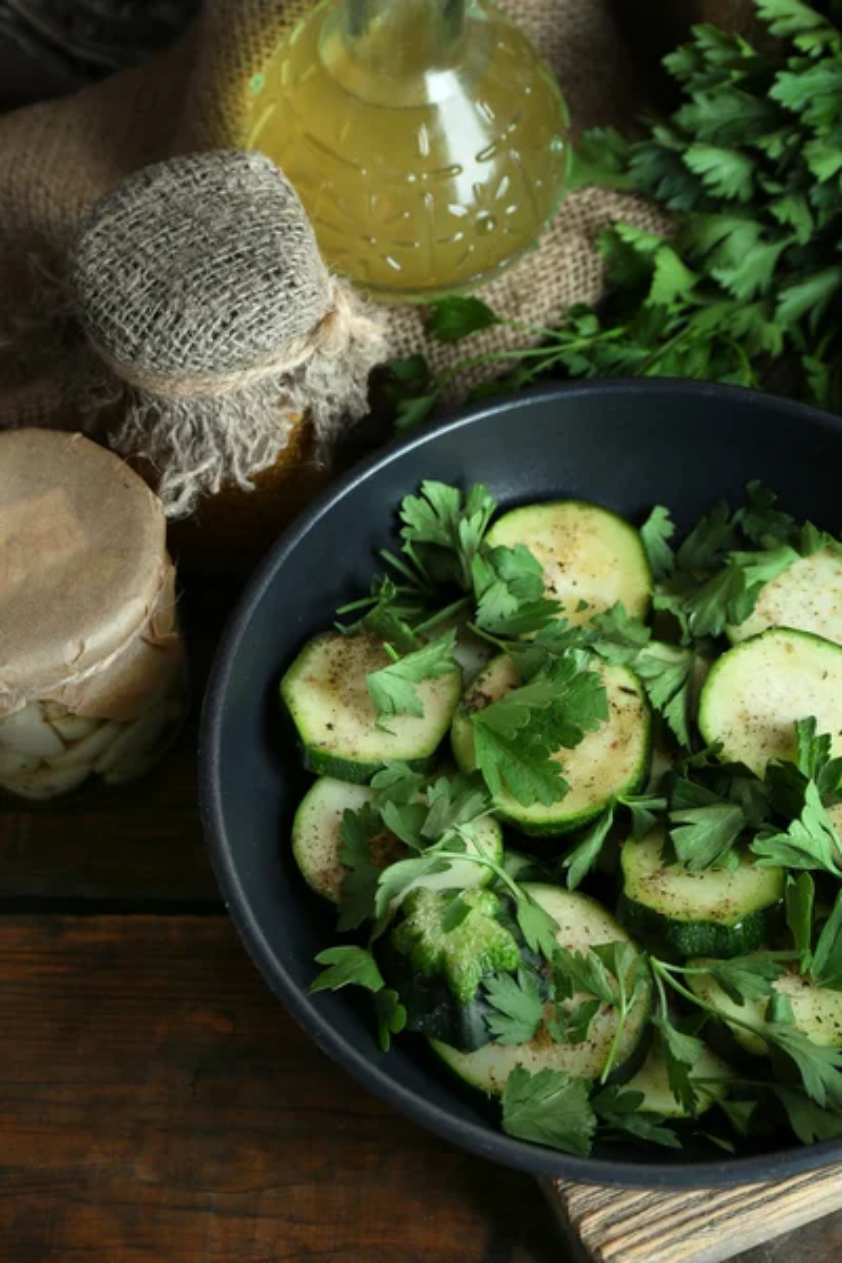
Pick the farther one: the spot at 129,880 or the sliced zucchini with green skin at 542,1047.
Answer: the spot at 129,880
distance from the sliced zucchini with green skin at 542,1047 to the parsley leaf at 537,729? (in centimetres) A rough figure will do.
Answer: around 9 centimetres
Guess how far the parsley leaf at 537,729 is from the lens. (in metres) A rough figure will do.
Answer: around 0.68 metres
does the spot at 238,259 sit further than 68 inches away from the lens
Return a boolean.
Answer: false
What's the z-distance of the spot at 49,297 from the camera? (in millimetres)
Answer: around 778 millimetres
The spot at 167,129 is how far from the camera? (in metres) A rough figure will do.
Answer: around 0.86 metres
